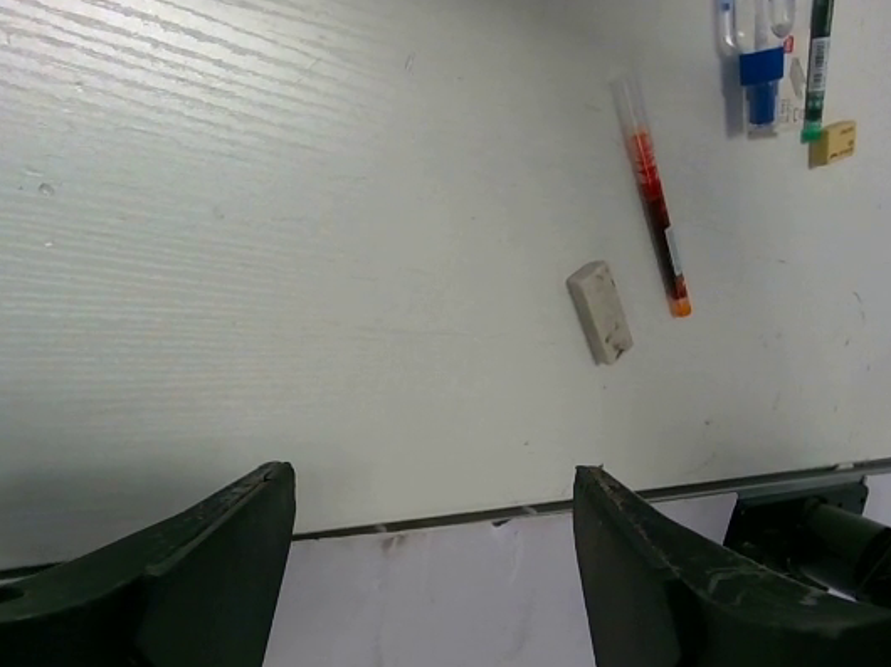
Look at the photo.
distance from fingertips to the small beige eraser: 41.7 cm
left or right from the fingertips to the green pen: right
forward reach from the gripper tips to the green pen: 33.5 cm
